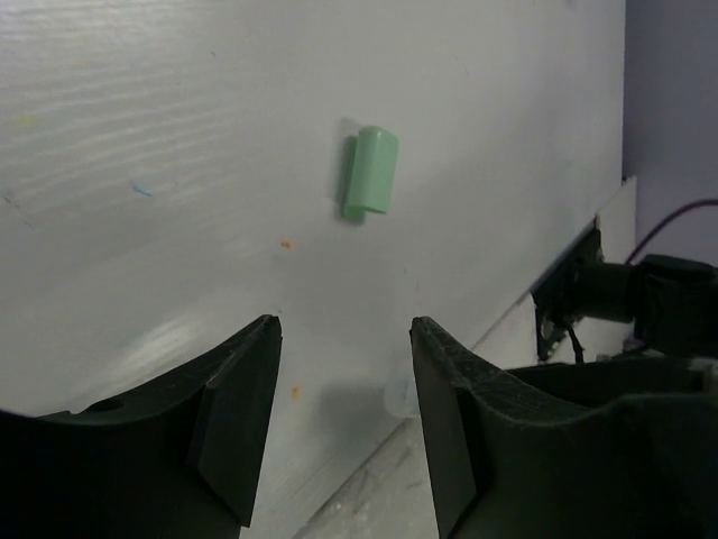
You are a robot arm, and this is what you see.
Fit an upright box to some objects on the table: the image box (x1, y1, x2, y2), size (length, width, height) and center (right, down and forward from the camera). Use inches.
- green block: [342, 127, 398, 220]; [1.6, 0.7, 0.7]; [0.1, -1.8, 8.4] in

